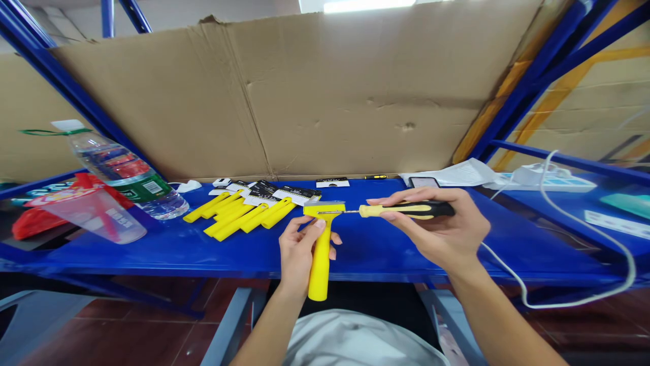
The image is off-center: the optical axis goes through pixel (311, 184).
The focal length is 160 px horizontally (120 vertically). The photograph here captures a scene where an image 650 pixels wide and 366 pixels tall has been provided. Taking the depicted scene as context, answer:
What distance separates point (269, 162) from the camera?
0.57 meters

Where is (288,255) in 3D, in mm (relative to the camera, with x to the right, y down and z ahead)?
(-37, 151, 256)

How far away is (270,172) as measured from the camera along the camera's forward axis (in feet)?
1.98

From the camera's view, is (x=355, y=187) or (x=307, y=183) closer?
(x=355, y=187)

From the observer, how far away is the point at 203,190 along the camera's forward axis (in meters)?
0.63

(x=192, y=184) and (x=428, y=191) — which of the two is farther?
(x=192, y=184)

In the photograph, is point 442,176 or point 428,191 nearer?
point 428,191

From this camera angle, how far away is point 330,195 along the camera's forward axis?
0.52 metres

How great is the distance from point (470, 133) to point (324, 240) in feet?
1.92

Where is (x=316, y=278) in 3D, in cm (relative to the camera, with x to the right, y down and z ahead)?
(0.6, 19.4, 24.7)

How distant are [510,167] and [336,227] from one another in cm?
67.8

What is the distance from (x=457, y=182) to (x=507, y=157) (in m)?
0.20

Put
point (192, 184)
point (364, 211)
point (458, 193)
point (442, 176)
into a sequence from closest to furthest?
1. point (458, 193)
2. point (364, 211)
3. point (442, 176)
4. point (192, 184)

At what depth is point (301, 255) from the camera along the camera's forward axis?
0.24 m

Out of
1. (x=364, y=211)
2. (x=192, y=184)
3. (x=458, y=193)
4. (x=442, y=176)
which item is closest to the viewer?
(x=458, y=193)

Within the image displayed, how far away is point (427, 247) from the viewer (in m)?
0.18

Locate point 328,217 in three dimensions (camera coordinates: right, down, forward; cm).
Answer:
(3.0, 7.9, 28.6)

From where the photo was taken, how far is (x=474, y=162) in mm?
502

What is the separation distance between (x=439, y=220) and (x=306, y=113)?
1.417 feet

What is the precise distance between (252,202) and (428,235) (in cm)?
39.8

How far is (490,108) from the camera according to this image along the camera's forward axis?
41.6cm

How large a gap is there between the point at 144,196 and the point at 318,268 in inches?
18.36

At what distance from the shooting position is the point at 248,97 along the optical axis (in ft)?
1.39
